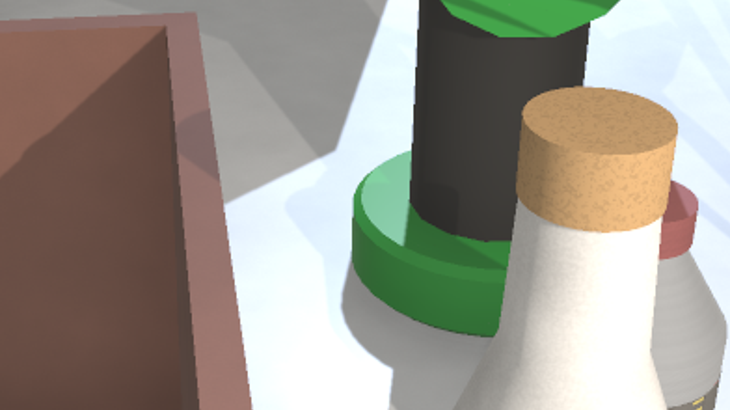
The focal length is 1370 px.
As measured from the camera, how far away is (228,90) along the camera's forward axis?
815mm

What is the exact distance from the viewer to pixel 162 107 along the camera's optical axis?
1.579 ft

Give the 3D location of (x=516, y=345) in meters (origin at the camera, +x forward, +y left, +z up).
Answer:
(0.291, -0.031, -0.029)

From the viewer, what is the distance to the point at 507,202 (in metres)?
0.599

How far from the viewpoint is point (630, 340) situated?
285 millimetres

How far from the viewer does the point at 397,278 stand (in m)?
0.606

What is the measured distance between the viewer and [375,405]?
22.16 inches

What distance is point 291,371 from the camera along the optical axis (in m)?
0.580

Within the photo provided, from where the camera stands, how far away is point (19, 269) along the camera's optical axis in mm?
505

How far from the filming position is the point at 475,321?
59.8 centimetres
